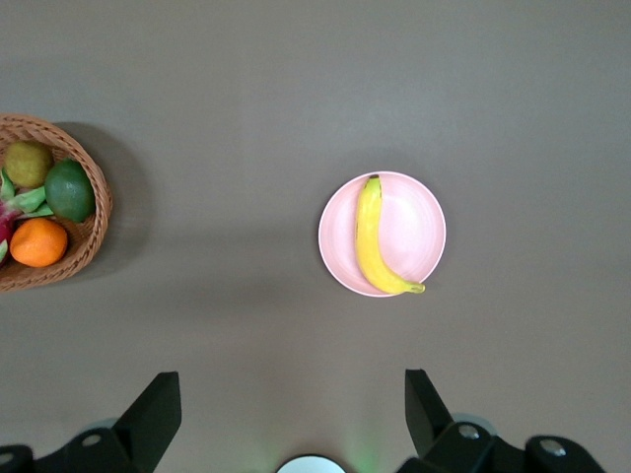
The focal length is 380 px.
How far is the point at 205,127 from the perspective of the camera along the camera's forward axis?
58.5 centimetres

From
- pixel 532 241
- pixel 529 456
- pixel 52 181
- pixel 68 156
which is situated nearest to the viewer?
pixel 529 456

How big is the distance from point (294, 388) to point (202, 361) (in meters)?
0.17

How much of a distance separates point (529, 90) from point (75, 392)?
909 millimetres

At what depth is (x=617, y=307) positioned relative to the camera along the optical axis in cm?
63.7

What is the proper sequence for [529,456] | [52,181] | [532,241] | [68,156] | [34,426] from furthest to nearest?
[34,426], [532,241], [68,156], [52,181], [529,456]

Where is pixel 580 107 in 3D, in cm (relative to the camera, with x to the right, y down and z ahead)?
(40.0, -19.9, 57.6)

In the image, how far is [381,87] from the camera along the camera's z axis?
572 millimetres

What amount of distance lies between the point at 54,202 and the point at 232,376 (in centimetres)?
39.0

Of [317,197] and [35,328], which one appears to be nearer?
[317,197]

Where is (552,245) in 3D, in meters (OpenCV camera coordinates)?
(0.383, 0.013, 0.617)

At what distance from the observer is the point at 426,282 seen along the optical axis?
0.63 metres

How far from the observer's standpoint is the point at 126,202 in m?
0.61

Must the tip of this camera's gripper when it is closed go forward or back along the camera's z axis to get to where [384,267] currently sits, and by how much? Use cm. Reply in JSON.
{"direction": "forward", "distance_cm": 43.0}

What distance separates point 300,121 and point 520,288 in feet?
1.48

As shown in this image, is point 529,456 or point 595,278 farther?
point 595,278

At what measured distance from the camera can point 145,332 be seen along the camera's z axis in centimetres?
65.0

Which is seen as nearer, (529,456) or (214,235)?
(529,456)

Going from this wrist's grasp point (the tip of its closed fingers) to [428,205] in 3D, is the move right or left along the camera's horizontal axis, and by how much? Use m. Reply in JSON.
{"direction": "right", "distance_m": 0.184}

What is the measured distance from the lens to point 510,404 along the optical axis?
26.49 inches

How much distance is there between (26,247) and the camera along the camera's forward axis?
54.1cm

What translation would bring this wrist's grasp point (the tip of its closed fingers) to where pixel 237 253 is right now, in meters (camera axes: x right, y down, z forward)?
(-0.121, -0.034, 0.459)

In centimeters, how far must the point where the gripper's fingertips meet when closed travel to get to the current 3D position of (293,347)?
50.7

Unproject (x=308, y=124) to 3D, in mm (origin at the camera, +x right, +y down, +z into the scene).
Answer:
(-15, -174, 583)

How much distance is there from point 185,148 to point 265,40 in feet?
0.66

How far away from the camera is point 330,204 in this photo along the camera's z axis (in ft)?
1.92

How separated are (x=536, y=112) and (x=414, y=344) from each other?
1.367 ft
